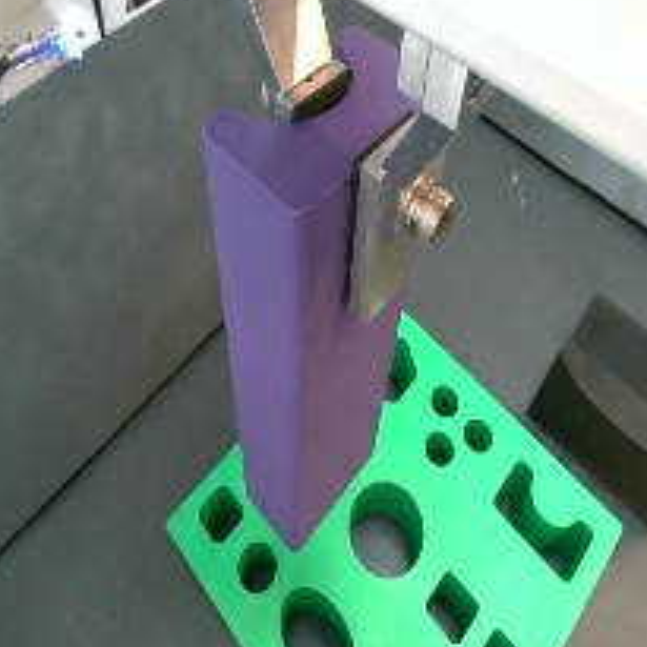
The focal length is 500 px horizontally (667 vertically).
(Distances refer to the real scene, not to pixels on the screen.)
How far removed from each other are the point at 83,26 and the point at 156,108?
236 millimetres

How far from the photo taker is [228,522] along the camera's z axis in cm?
38.5

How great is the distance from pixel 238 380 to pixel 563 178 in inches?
20.18

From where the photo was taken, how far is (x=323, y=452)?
0.662 feet

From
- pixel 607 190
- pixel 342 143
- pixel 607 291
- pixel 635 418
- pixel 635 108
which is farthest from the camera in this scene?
pixel 607 190

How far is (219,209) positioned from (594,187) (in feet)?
1.767

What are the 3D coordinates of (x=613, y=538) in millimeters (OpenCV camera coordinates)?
(201, 112, 340)

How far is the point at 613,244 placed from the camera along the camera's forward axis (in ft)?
1.740

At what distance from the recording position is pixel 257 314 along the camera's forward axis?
0.153m

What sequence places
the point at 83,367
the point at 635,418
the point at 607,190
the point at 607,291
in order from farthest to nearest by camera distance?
the point at 607,190, the point at 607,291, the point at 635,418, the point at 83,367

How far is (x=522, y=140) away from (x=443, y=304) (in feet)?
0.701

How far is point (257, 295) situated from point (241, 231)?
1.6 cm

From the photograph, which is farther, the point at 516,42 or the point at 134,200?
the point at 134,200

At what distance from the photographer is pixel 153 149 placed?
0.416 meters

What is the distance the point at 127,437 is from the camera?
0.422 metres

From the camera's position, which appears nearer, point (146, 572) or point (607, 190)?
point (146, 572)

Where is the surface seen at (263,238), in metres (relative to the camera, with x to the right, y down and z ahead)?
(-0.016, -0.017, 0.131)

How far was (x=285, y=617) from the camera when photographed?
339 millimetres

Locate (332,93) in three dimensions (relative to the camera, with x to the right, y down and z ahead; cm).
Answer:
(0.3, -4.8, 13.9)

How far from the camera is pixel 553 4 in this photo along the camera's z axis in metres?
0.066

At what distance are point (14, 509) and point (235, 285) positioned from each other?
0.322m

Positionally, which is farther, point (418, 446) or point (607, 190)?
point (607, 190)

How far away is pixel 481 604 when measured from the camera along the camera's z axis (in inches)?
12.53
